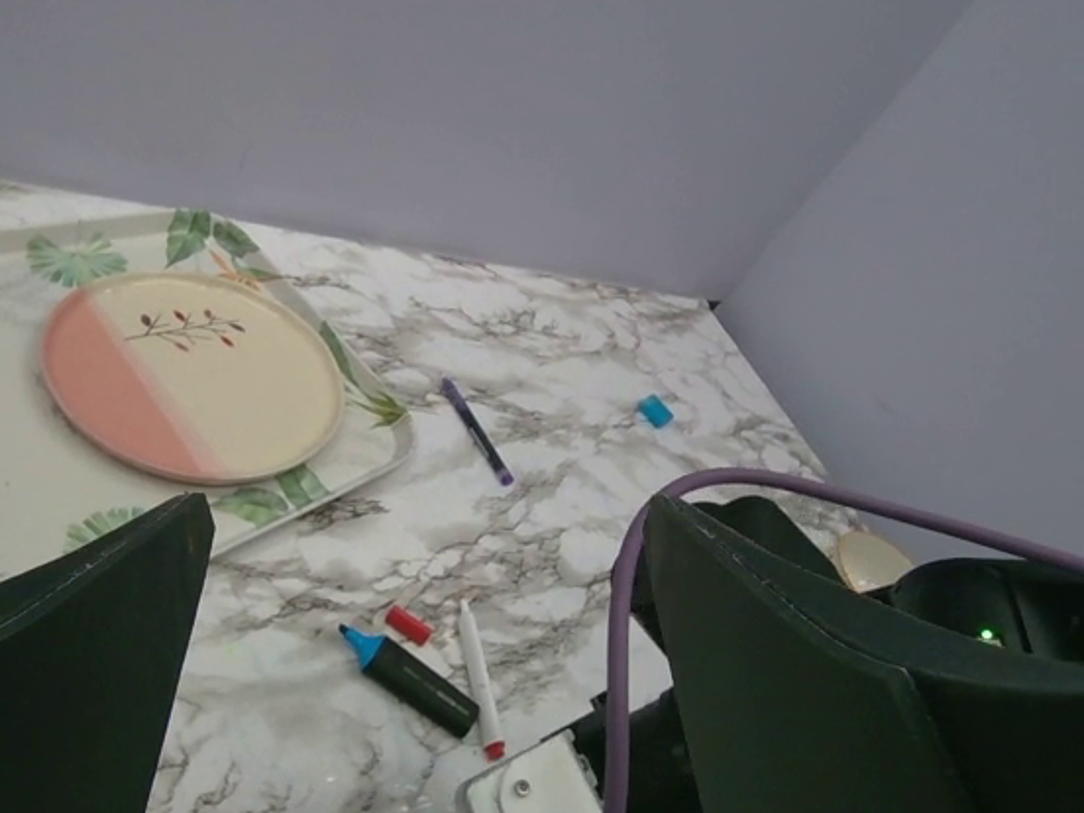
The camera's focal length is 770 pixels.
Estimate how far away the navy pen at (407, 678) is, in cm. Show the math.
Actual size ≈ 9.9 cm
Opposite edges: (338, 628), (471, 725)
Size in the image = √((471 - 338)² + (725 - 628)²) = 165 px
Distance = focal length · actual size / size in the image = 770 · 9.9 / 165 = 46.2 cm
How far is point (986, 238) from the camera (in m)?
0.775
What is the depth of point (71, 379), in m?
0.494
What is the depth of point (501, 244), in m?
0.853
